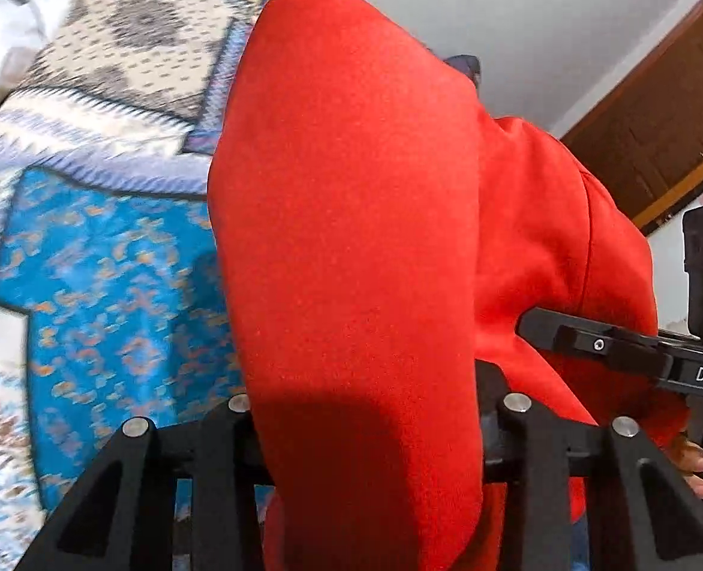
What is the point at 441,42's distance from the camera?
1.336 metres

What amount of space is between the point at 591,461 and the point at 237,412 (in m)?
0.082

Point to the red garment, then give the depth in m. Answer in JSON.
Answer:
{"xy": [356, 225], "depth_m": 0.070}

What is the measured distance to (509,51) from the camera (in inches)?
55.41

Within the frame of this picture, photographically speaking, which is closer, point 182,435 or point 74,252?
point 182,435

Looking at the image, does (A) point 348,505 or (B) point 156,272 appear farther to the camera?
(B) point 156,272

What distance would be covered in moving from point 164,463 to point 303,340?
0.160 ft

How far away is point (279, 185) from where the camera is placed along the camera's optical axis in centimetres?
7.1

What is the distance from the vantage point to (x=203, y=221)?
282 millimetres

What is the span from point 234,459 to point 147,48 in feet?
1.435

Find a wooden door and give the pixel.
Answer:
(698, 93)

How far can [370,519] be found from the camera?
67 mm

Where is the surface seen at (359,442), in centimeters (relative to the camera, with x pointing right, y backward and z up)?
(0.1, -6.7, -3.1)

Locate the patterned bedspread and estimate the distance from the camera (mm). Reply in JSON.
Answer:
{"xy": [98, 273], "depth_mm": 236}

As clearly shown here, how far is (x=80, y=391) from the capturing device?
0.199 m

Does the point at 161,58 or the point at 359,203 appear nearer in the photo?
the point at 359,203

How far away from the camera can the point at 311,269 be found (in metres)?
0.069

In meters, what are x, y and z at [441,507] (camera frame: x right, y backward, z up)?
(0.018, -0.066, -0.048)

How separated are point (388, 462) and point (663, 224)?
150.7cm

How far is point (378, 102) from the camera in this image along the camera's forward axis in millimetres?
71
